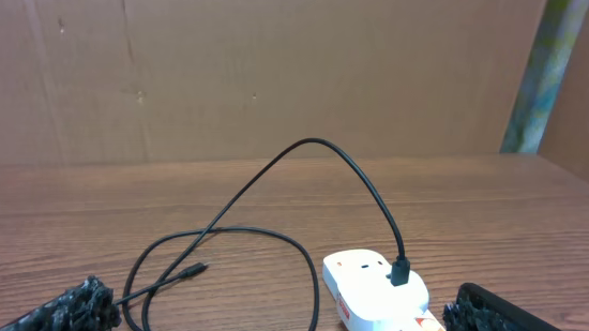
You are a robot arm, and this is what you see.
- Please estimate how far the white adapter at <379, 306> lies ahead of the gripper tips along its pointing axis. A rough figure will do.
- approx. 12 centimeters
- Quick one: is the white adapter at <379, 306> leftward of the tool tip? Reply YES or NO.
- NO
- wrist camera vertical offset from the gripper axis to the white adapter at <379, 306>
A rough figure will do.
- 13 centimeters down
